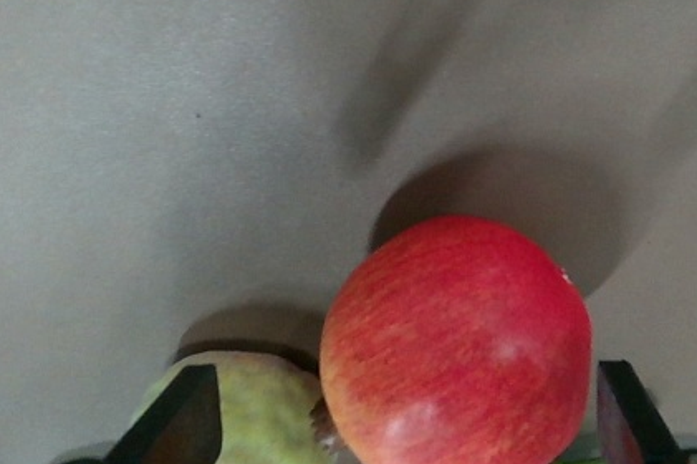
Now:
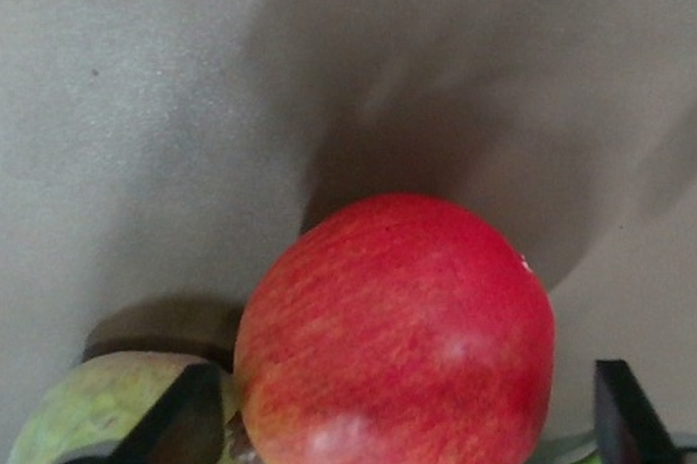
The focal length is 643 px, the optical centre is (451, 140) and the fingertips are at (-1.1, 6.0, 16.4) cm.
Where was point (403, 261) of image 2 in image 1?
[464, 275]
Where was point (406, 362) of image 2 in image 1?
[470, 361]
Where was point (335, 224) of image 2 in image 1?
[403, 243]
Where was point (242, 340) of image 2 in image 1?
[328, 341]
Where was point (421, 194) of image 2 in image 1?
[476, 216]
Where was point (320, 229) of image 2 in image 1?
[390, 247]
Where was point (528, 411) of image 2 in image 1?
[571, 402]
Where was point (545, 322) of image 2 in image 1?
[583, 326]
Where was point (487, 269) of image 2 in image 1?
[534, 282]
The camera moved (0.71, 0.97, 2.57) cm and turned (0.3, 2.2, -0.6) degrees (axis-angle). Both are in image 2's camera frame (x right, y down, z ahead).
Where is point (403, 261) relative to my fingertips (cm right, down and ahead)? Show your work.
In image 1: (464, 275)
Lens distortion: small
Without the rotation = (464, 275) rotated by (-0.3, -2.2, 0.6) degrees = (438, 279)
Parallax in x = 438 − 403 = 35 px
Pixels from centre = 438 − 451 = -13 px
Depth = (focal length × move right − pixels from centre × move ahead) / parallax = (643 × 0.71 − (-13) × 2.57) / 35 = (456.53 − (-33.41)) / 35 = 489.94 / 35 = 14.0 cm
Right of the camera = (x − centre x) × depth / focal length = (403 − 451) × 14.0 / 643 = -1.0 cm
Down from the camera = (y − centre y) × depth / focal length = (261 − 140) × 14.0 / 643 = 2.6 cm
From the fingertips = (right, down, depth) − fingertips = (-1.0, 2.6, 14.0) − (-1.1, 6.0, 16.4) = (0.1, -3.4, -2.4) cm
Between the fingers? no
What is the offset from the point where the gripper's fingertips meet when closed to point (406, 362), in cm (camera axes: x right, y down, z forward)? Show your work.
In image 1: (470, 361)
Lens distortion: small
Without the rotation = (470, 361) rotated by (-0.3, -2.2, 0.6) degrees = (443, 365)
Parallax in x = 443 − 406 = 37 px
Pixels from centre = 443 − 451 = -8 px
Depth = (focal length × move right − pixels from centre × move ahead) / parallax = (643 × 0.71 − (-8) × 2.57) / 37 = (456.53 − (-20.56)) / 37 = 477.09 / 37 = 12.9 cm
Right of the camera = (x − centre x) × depth / focal length = (406 − 451) × 12.9 / 643 = -0.9 cm
Down from the camera = (y − centre y) × depth / focal length = (362 − 140) × 12.9 / 643 = 4.5 cm
From the fingertips = (right, down, depth) − fingertips = (-0.9, 4.5, 12.9) − (-1.1, 6.0, 16.4) = (0.2, -1.5, -3.5) cm
Between the fingers? no
